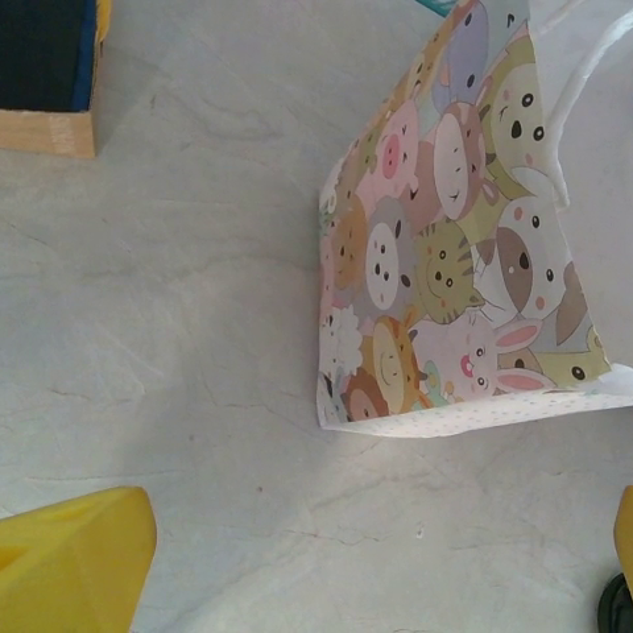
does the animal-print bag at pixel (493, 264) fall within 0.3m of gripper tips
Write 1 for yes and 0 for no. -> 1
